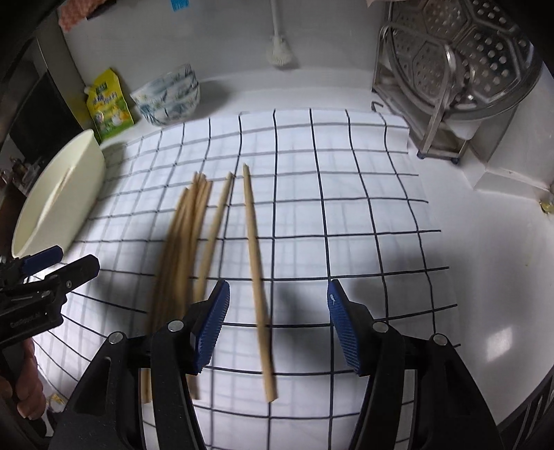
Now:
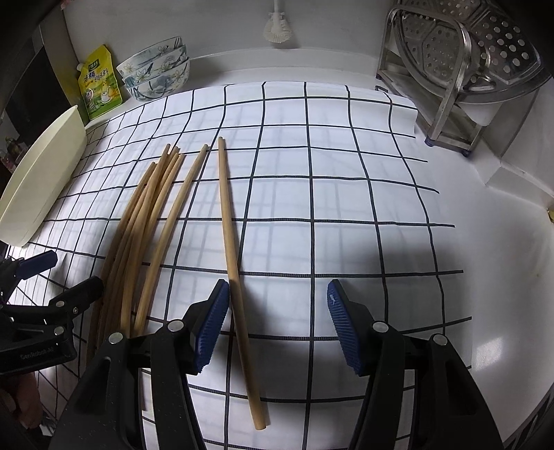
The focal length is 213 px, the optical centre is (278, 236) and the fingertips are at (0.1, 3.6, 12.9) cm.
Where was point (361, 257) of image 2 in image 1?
[366, 261]
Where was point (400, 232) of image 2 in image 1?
[395, 239]
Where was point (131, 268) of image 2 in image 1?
[179, 282]
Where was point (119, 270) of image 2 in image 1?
[167, 284]
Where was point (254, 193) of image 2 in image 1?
[278, 215]
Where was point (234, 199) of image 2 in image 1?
[258, 221]
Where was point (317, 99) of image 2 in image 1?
[322, 126]
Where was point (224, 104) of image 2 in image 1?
[240, 132]
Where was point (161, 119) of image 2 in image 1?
[182, 146]
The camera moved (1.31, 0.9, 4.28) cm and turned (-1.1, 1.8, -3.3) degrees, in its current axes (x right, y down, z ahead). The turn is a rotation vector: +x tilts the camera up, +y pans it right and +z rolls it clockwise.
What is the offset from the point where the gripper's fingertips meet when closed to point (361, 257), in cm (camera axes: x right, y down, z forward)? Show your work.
Same point in image 1: (366, 261)
Lens distortion: small
Corrected for the turn = (366, 261) rotated by (1.1, -1.8, 3.3) degrees = (357, 261)
Shift in x = 357 - 361 = -4 px, too small to triangulate
Depth by eye ≈ 13.2 cm
Right of the camera ≈ 5.5 cm
Down from the camera ≈ 1.4 cm
From the fingertips = (right, down, depth) - fingertips = (5.5, 1.4, 13.2) - (0.1, 3.6, 12.9) = (5.4, -2.2, 0.3) cm
Between the fingers? no
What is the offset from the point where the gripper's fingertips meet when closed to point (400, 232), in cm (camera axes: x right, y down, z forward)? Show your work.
Same point in image 1: (395, 239)
Lens distortion: large, but it mostly cancels out here
Corrected for the turn = (395, 239) rotated by (1.1, -1.8, 3.3) degrees = (386, 241)
Shift in x = 386 - 400 = -14 px
Pixels from centre = 386 - 278 = 108 px
Depth = (focal length · move right - pixels from centre · move ahead) / shift = (213 · 1.31 - 108 · 4.28) / (-14) = (279.03 - 462.24) / (-14) = -183.21 / (-14) = 13.1 cm
Right of the camera ≈ 8.5 cm
Down from the camera ≈ -0.3 cm
From the fingertips = (right, down, depth) - fingertips = (8.5, -0.3, 13.1) - (0.1, 3.6, 12.9) = (8.4, -3.9, 0.2) cm
Between the fingers? no
